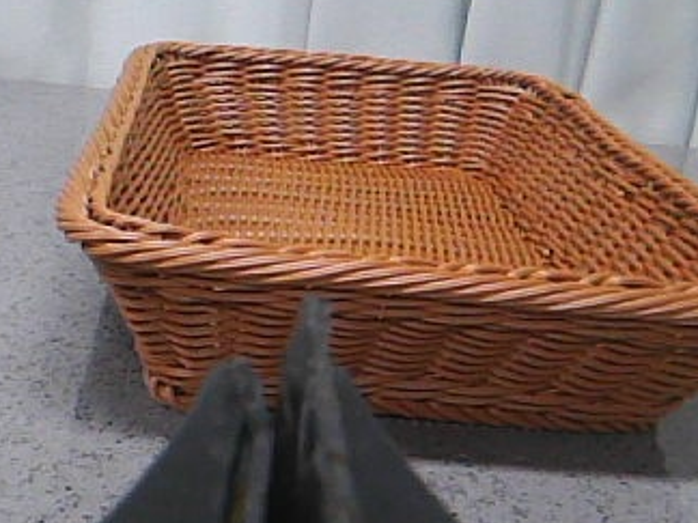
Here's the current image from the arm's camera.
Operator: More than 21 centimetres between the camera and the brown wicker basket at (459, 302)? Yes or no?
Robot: Yes
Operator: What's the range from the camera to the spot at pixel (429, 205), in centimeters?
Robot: 55.4
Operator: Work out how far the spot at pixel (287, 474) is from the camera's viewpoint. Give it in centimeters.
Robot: 10.0
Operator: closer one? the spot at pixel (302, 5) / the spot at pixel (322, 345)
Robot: spot at pixel (322, 345)
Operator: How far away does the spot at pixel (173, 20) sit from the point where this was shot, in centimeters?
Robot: 75.7
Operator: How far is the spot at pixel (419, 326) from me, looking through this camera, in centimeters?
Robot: 31.7
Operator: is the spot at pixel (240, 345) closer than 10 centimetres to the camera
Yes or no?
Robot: No
